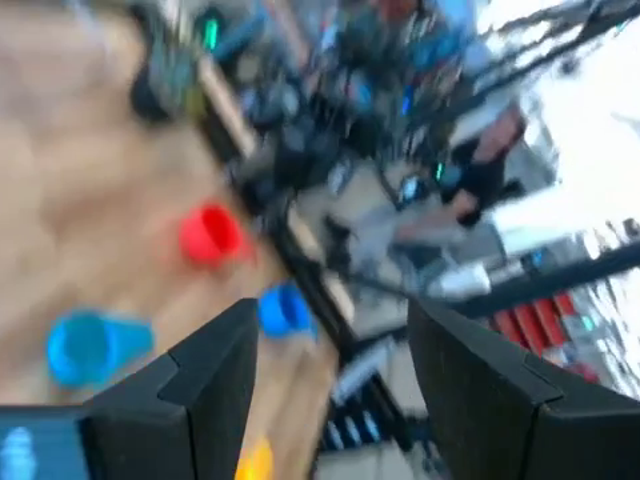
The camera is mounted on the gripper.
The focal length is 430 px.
[request] Could you estimate how far the surface at column 175, row 156 is from the camera? I need it in cm. Number only.
[reply] 64.0
[request] What is the distance between the camera and the surface at column 108, row 392? I need it in cm. Number only.
[reply] 6.0
[request] Estimate depth: the surface at column 274, row 298. I need it in cm. Number only.
[reply] 65.7
[request] Is the distance from the camera to the surface at column 194, row 143 greater than the distance to the surface at column 211, row 410?
[reply] Yes
[request] Tell me the distance between the surface at column 175, row 156 and the surface at column 274, row 298. I need it in cm. Number only.
[reply] 26.0
[request] Checking: how far is the surface at column 211, row 410 from the surface at column 108, row 392? I need it in cm. Number only.
[reply] 1.5
[request] Who's farther from the camera here, the surface at column 235, row 394 or the surface at column 350, row 162?
[reply] surface at column 350, row 162
